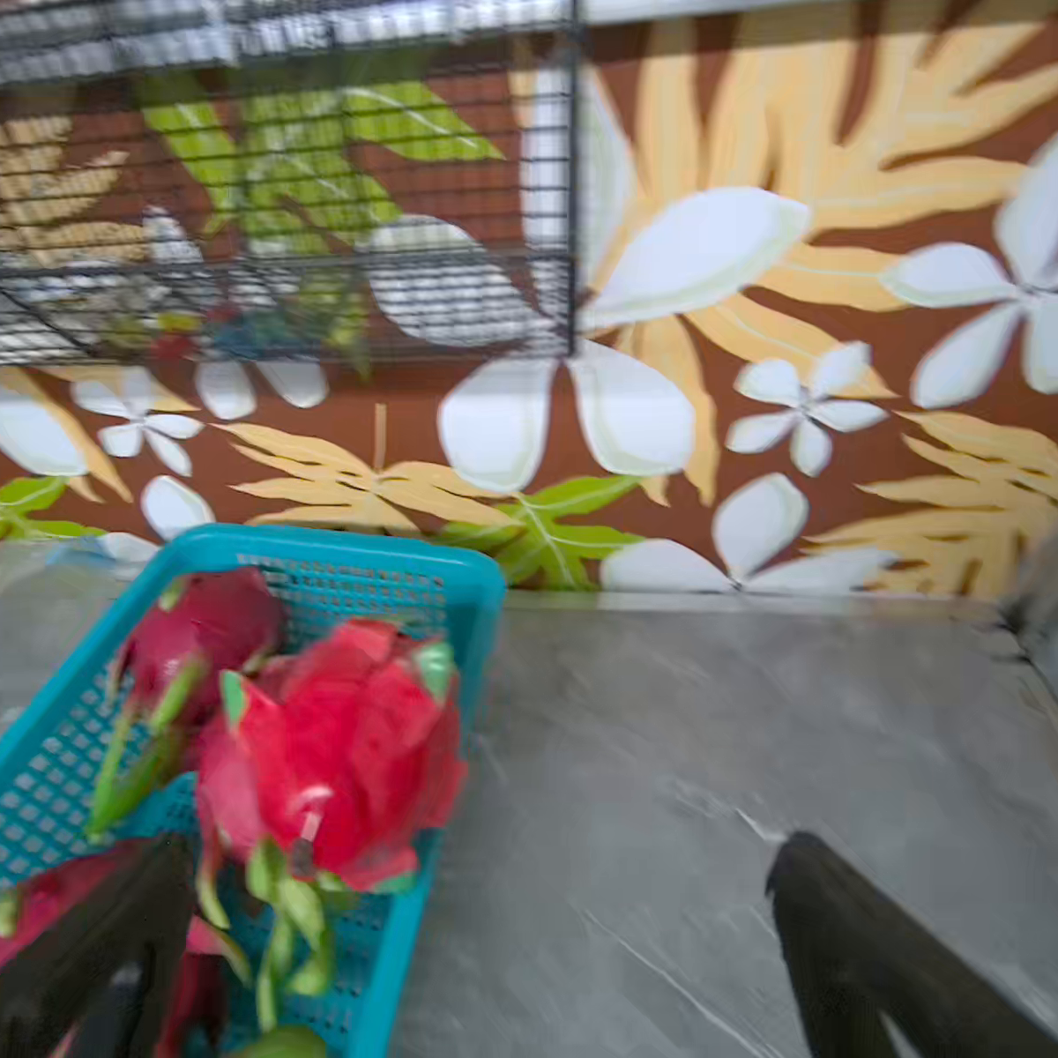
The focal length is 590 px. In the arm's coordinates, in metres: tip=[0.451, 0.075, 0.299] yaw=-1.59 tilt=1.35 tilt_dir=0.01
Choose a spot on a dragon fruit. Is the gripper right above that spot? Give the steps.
Dragon fruit: at (209, 629)
Spot straight below the gripper: below the picture
Gap right in the picture ≈ -0.190 m
Gap up in the picture ≈ 0.207 m
Picture right, in the arm's axes = (cos(yaw), sin(yaw)) = (cos(-1.59), sin(-1.59)) = (-0.019, -1.000)
Picture up, in the arm's axes = (-sin(yaw), cos(yaw)) = (1.000, -0.019)
Move = gap right · picture right + gap up · picture up = -0.190 · (-0.019, -1.000) + 0.207 · (1.000, -0.019) = (0.211, 0.186) m
New position = tip + move = (0.451, 0.075) + (0.211, 0.186) = (0.662, 0.261) m
Length of the move = √(0.211² + 0.186²) = 0.281 m
Lined up (within 0.02 m)? 0.281 ≥ 0.02, so no
